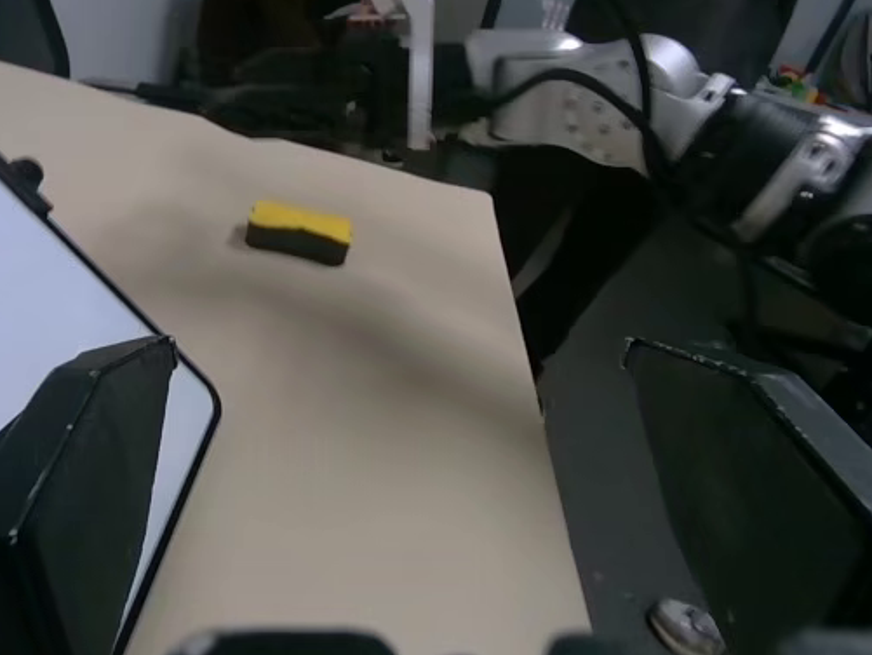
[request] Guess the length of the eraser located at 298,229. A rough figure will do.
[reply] About 7 centimetres, I think.
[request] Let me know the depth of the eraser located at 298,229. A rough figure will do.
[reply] Around 45 centimetres.
